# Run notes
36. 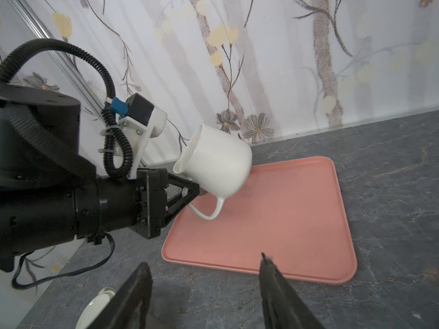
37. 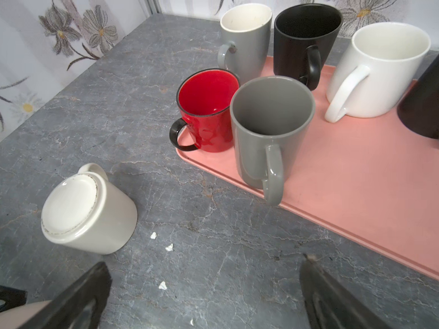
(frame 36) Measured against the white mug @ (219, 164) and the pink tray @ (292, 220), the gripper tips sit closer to the white mug.
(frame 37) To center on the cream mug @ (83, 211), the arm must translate left.
